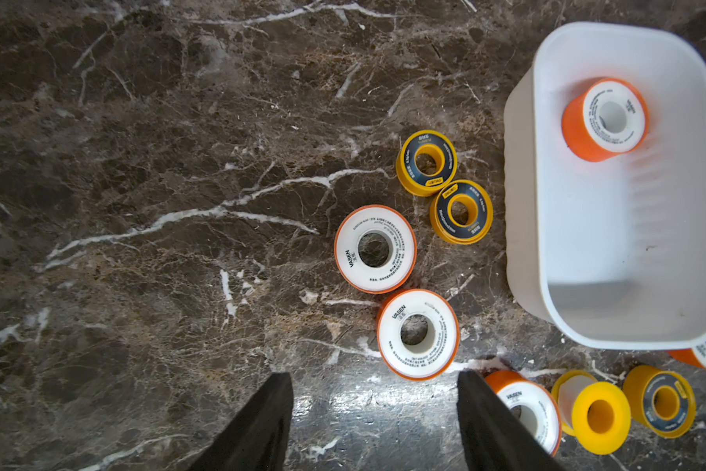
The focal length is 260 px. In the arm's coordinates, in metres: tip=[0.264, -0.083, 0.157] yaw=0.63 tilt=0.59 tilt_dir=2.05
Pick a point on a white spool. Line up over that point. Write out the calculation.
White spool: at (372, 219)
Going straight down, the gripper lands at: (357, 312)
Error right in the picture: about 0.012 m
Error up in the picture: about 0.078 m
Picture right, in the arm's axes = (cos(yaw), sin(yaw)) = (cos(0.63), sin(0.63)) = (0.808, 0.589)
Picture up, in the arm's axes = (-sin(yaw), cos(yaw)) = (-0.589, 0.808)
Move = error right * picture right + error up * picture up = 0.012 * (0.808, 0.589) + 0.078 * (-0.589, 0.808) = (-0.036, 0.070) m
Target = tip + move = (0.264, -0.083) + (-0.036, 0.070) = (0.228, -0.013) m
Distance to move = sqrt((-0.036)^2 + 0.070^2) = 0.079 m
Lined up already (within 0.02 m)? 0.079 >= 0.02, so no
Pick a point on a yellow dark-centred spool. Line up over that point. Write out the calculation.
Yellow dark-centred spool: at (659, 393)
Going straight down, the gripper lands at: (357, 312)
Error right in the picture: about 0.292 m
Error up in the picture: about -0.076 m
Picture right, in the arm's axes = (cos(yaw), sin(yaw)) = (cos(0.63), sin(0.63)) = (0.808, 0.589)
Picture up, in the arm's axes = (-sin(yaw), cos(yaw)) = (-0.589, 0.808)
Move = error right * picture right + error up * picture up = 0.292 * (0.808, 0.589) + (-0.076) * (-0.589, 0.808) = (0.281, 0.111) m
Target = tip + move = (0.264, -0.083) + (0.281, 0.111) = (0.545, 0.028) m
Distance to move = sqrt(0.281^2 + 0.111^2) = 0.302 m
Lined up already (within 0.02 m)? 0.302 >= 0.02, so no
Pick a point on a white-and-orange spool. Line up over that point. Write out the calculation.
White-and-orange spool: at (518, 391)
Going straight down, the gripper lands at: (357, 312)
Error right in the picture: about 0.140 m
Error up in the picture: about -0.063 m
Picture right, in the arm's axes = (cos(yaw), sin(yaw)) = (cos(0.63), sin(0.63)) = (0.808, 0.589)
Picture up, in the arm's axes = (-sin(yaw), cos(yaw)) = (-0.589, 0.808)
Move = error right * picture right + error up * picture up = 0.140 * (0.808, 0.589) + (-0.063) * (-0.589, 0.808) = (0.150, 0.032) m
Target = tip + move = (0.264, -0.083) + (0.150, 0.032) = (0.414, -0.051) m
Distance to move = sqrt(0.150^2 + 0.032^2) = 0.153 m
Lined up already (within 0.02 m)? 0.153 >= 0.02, so no
